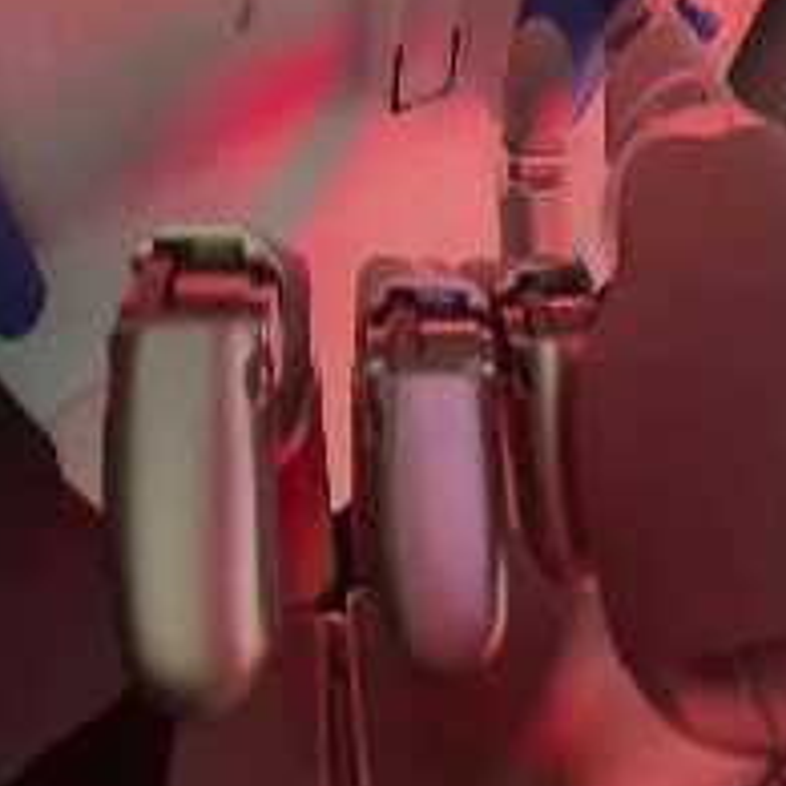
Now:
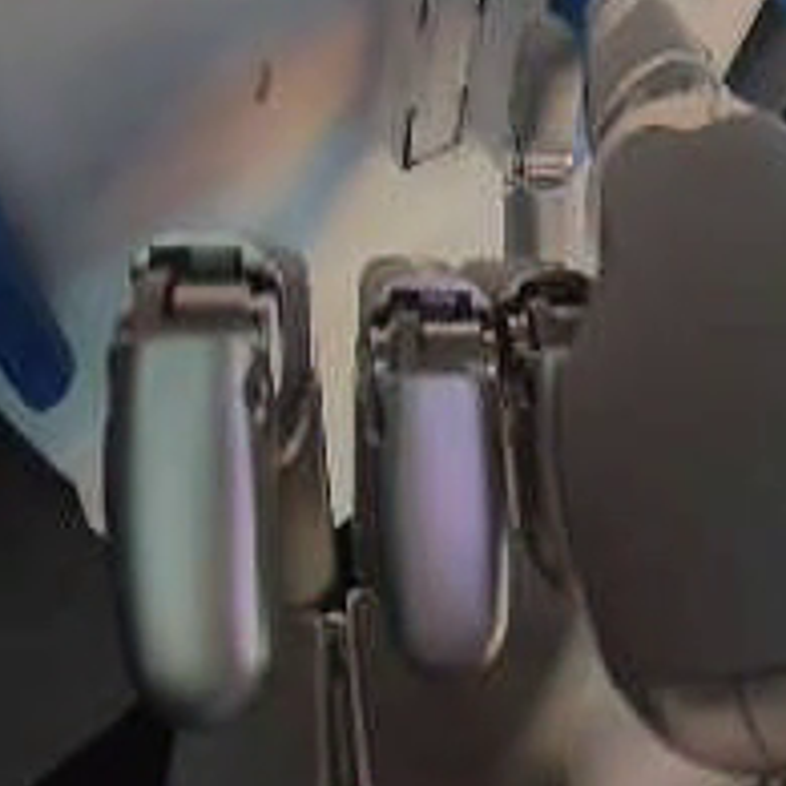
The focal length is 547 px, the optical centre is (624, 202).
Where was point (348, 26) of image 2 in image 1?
out of view
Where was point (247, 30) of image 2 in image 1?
out of view
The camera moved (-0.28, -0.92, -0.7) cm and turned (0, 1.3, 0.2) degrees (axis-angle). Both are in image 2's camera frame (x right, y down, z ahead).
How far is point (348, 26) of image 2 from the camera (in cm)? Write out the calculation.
Same point in image 1: out of view, so can't triangulate
Depth ≈ 10.2 cm
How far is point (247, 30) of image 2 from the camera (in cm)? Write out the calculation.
Same point in image 1: out of view, so can't triangulate
Depth ≈ 8.2 cm
